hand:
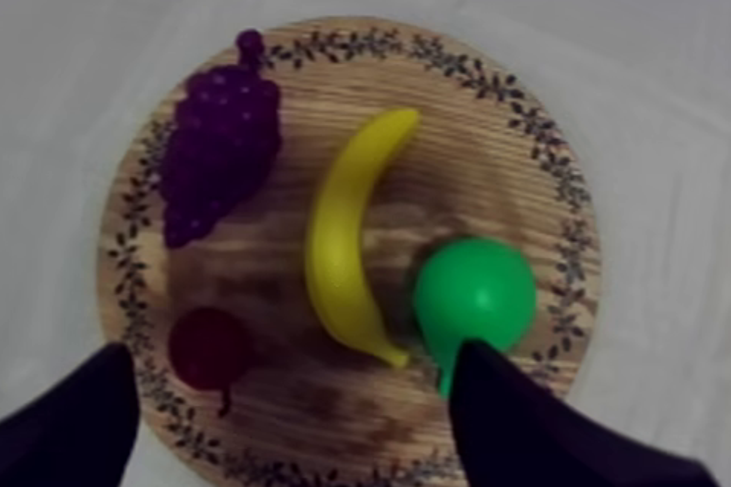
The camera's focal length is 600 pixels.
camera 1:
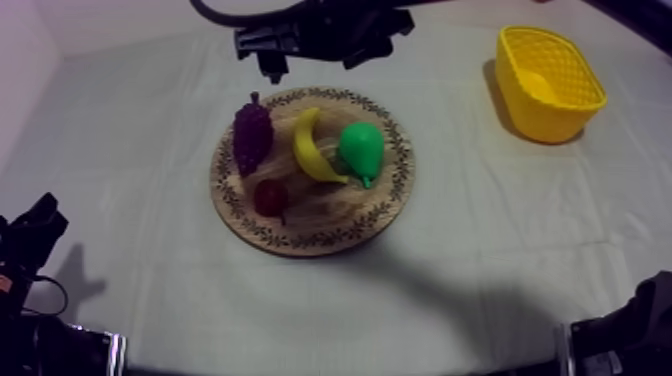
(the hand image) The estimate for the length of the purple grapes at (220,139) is 12.4 centimetres.
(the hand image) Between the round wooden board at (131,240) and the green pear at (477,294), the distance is 20.8 centimetres.
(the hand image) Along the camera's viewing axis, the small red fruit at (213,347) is 31.8 centimetres out.
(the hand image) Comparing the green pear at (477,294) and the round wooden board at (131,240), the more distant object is the round wooden board.
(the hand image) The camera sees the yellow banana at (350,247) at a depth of 32.0 centimetres.
